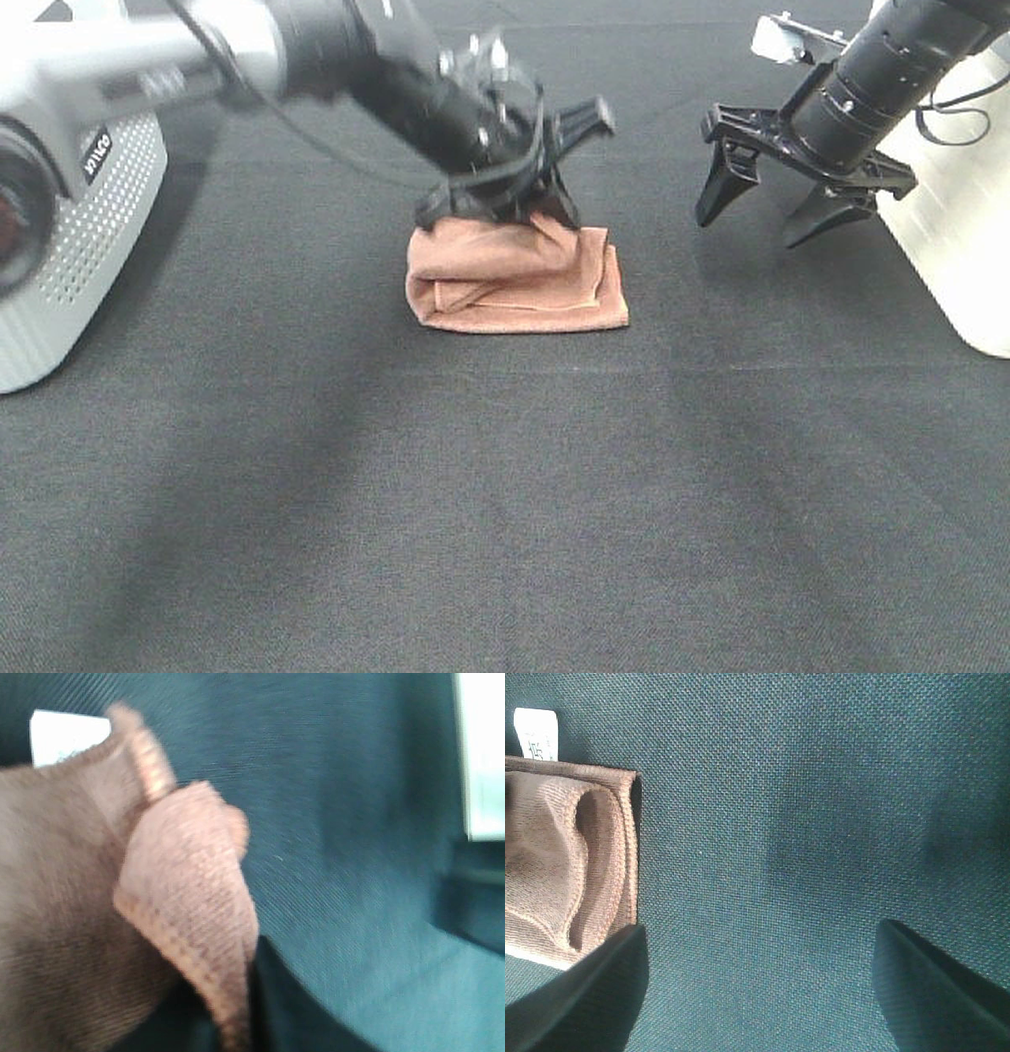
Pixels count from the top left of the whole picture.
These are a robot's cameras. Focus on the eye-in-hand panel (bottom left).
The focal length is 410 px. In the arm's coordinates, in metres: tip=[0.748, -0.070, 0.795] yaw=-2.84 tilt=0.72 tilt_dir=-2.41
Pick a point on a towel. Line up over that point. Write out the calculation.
Towel: pixel (59, 918)
Where the gripper would land: (135, 924)
Offset right in the image ≈ -0.032 m
Offset up in the image ≈ 0.009 m
Image right, in the arm's axes = (cos(yaw), sin(yaw)) = (cos(-2.84), sin(-2.84)) = (-0.955, -0.297)
Image up, in the arm's axes = (-sin(yaw), cos(yaw)) = (0.297, -0.955)
Move = offset right * image right + offset up * image up = -0.032 * (-0.955, -0.297) + 0.009 * (0.297, -0.955) = (0.033, 0.001) m
New position = tip + move = (0.748, -0.070) + (0.033, 0.001) = (0.781, -0.069) m
Length of the move = sqrt(0.033^2 + 0.001^2) = 0.033 m
Lined up before moving (within 0.02 m)? 0.033 >= 0.02, so no
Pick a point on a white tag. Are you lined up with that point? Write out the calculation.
White tag: pixel (67, 735)
Where the gripper would land: (135, 924)
Offset right in the image ≈ -0.025 m
Offset up in the image ≈ 0.071 m
Image right, in the arm's axes = (cos(yaw), sin(yaw)) = (cos(-2.84), sin(-2.84)) = (-0.955, -0.297)
Image up, in the arm's axes = (-sin(yaw), cos(yaw)) = (0.297, -0.955)
Move = offset right * image right + offset up * image up = -0.025 * (-0.955, -0.297) + 0.071 * (0.297, -0.955) = (0.045, -0.060) m
New position = tip + move = (0.748, -0.070) + (0.045, -0.060) = (0.793, -0.130) m
Length of the move = sqrt(0.045^2 + (-0.060)^2) = 0.075 m
Lined up (within 0.02 m)? 0.075 >= 0.02, so no
